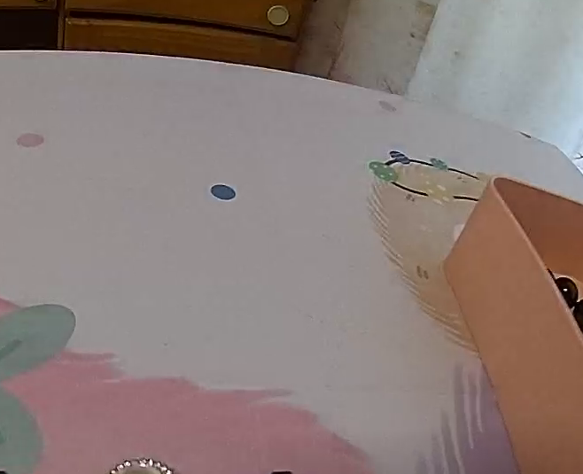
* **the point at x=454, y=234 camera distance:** 26.7 centimeters
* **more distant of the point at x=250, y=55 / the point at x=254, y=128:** the point at x=250, y=55
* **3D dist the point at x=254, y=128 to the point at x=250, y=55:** 53.9 centimeters
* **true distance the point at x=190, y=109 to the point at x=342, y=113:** 9.7 centimeters
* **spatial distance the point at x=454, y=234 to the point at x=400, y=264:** 5.1 centimeters
